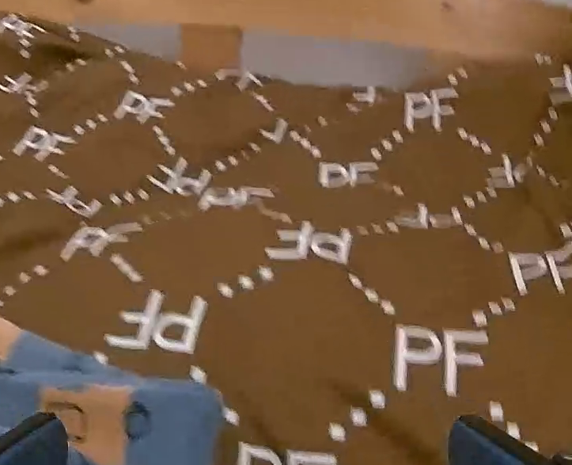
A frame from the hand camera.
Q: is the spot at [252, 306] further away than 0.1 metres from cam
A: yes
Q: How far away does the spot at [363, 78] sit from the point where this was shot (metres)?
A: around 0.436 metres
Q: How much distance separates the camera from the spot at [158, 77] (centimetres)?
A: around 40.5 centimetres
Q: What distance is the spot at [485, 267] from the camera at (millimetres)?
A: around 238 millimetres
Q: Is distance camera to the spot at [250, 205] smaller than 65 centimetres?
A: yes
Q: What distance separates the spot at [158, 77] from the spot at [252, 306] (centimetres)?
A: around 24.6 centimetres
